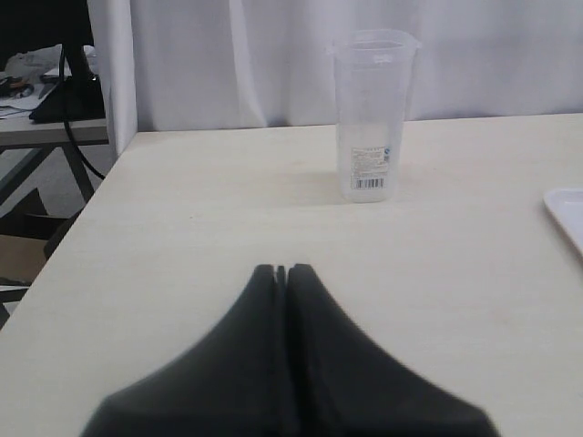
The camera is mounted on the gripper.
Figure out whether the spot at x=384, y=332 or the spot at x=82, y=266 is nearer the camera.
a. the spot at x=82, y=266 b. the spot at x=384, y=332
b
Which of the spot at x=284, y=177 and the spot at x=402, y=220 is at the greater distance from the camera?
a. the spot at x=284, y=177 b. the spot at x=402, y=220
a
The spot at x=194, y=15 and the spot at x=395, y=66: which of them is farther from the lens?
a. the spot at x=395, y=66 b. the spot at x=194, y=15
b
